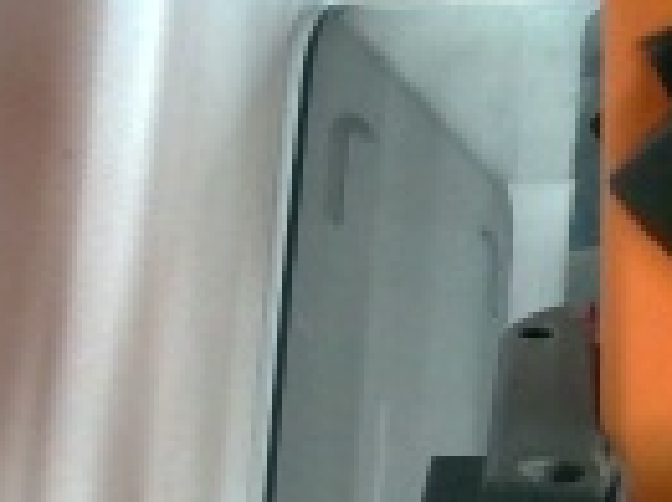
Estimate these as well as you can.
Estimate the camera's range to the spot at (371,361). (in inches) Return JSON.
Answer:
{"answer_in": 9}
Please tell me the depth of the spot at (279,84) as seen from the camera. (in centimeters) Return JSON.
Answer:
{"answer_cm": 19}
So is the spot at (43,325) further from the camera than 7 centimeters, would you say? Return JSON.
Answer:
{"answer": true}
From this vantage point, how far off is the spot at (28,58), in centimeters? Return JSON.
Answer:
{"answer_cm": 13}
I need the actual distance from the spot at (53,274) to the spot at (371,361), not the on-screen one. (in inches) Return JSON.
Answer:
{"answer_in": 4}
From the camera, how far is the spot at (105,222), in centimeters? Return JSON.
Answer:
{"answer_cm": 15}
